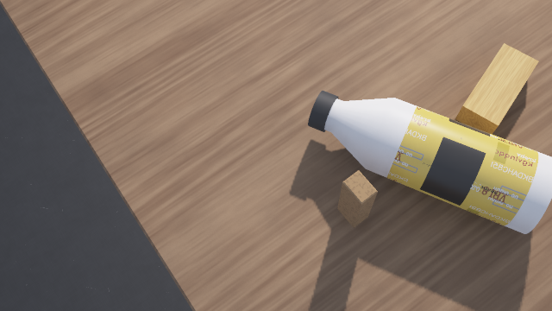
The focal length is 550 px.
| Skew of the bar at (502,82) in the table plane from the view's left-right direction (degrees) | 54 degrees |
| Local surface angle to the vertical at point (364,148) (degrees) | 29 degrees |
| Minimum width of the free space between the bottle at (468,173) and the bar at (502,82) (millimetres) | 17 mm |
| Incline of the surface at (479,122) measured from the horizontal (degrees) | 90 degrees |
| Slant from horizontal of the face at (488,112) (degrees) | 0 degrees |
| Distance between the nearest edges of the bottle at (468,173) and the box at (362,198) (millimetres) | 18 mm |
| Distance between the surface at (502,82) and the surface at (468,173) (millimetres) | 104 mm |
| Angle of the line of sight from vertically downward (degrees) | 23 degrees |
